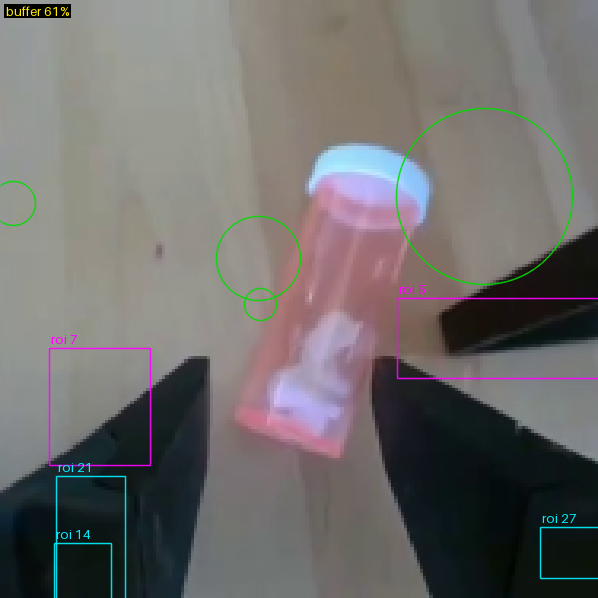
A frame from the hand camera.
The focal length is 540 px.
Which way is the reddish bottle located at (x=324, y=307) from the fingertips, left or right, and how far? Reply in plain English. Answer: 0.006 m to the right, approximately.
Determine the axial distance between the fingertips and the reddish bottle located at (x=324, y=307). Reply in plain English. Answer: The reddish bottle located at (x=324, y=307) is 0.007 m ahead.
